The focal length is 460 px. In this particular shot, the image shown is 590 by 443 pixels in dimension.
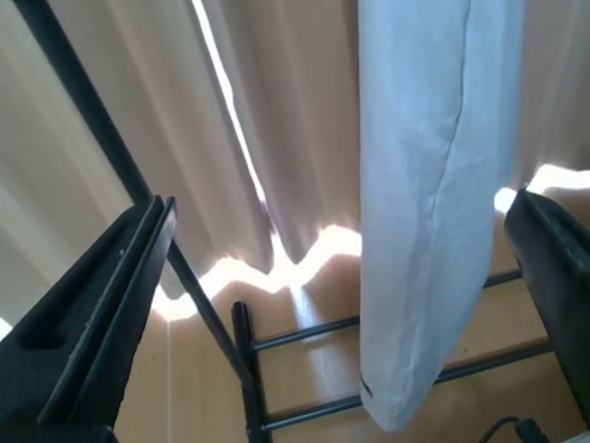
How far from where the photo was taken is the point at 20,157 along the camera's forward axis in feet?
2.53

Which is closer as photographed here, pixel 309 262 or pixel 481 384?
pixel 481 384

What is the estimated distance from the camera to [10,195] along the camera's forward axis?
0.81 meters

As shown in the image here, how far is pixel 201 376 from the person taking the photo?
923 millimetres

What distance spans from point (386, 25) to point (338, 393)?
0.73m

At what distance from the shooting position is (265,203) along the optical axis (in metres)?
0.91

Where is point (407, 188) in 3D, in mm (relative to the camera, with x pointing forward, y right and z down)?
(302, 73, -22)

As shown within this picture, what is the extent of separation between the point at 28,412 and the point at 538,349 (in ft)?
2.97

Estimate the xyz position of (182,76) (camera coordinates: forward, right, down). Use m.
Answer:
(0.716, -0.174, -0.224)

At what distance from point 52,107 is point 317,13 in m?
0.44

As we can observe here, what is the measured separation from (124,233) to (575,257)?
0.415ft

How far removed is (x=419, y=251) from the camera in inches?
13.49

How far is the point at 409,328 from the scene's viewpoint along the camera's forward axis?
41.0cm

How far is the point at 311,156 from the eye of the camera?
2.835 ft

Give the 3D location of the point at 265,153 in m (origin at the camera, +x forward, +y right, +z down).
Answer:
(0.814, -0.054, -0.120)

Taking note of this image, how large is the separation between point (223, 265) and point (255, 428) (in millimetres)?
381

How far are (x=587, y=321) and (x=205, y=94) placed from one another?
0.68 m

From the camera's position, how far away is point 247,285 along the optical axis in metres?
1.04

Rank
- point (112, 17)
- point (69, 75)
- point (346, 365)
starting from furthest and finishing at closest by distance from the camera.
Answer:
1. point (346, 365)
2. point (112, 17)
3. point (69, 75)

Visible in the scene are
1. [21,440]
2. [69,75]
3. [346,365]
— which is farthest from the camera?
[346,365]

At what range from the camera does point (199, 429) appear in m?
0.85

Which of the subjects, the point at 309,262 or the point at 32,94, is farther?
the point at 309,262

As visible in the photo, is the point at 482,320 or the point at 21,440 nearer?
the point at 21,440
